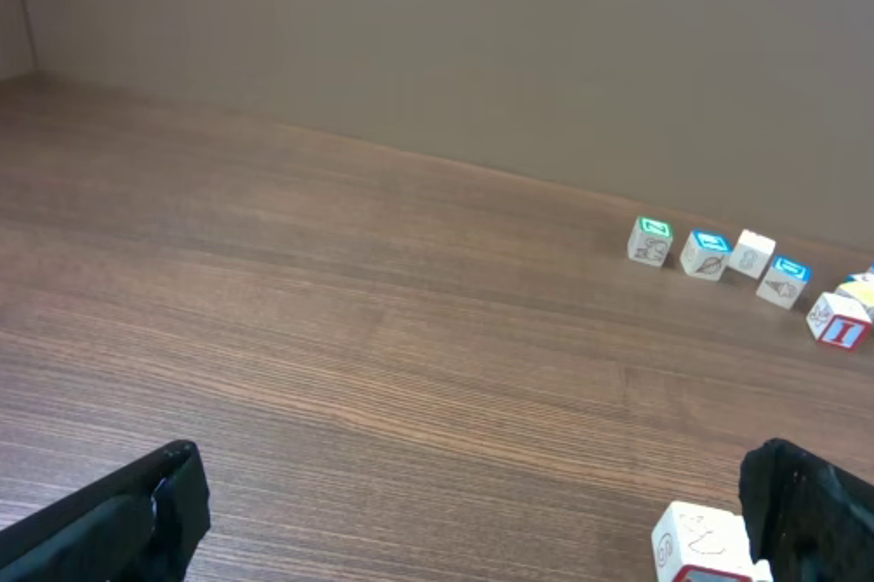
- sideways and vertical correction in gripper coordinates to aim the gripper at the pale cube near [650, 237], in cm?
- 14.3 cm right / 11.7 cm down.
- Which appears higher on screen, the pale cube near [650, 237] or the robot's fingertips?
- The pale cube near [650, 237].
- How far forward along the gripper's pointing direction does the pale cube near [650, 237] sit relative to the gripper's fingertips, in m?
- 0.384 m.
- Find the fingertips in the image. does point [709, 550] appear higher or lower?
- Lower.
